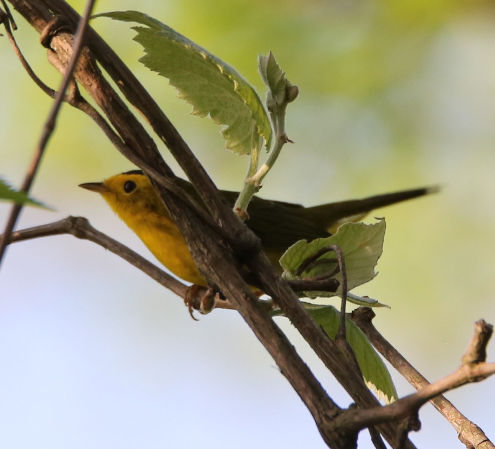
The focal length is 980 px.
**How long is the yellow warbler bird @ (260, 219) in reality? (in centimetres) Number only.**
11.0

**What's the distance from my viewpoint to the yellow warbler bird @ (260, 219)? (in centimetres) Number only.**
31.0

